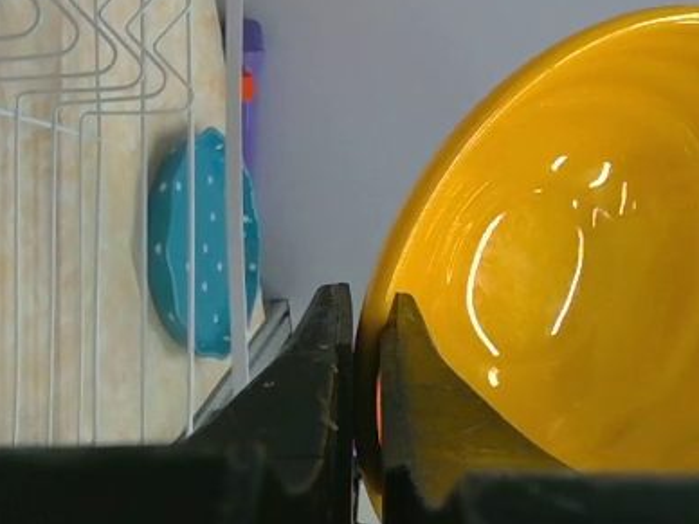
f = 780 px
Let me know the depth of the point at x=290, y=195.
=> 87.4cm
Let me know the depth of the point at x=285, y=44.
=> 81.1cm
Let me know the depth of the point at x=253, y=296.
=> 77.6cm
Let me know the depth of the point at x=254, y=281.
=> 77.3cm
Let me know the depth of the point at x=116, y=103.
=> 56.1cm
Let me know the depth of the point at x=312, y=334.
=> 11.6cm
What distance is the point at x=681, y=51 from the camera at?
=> 14.8cm
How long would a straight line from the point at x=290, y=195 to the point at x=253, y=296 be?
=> 14.9cm
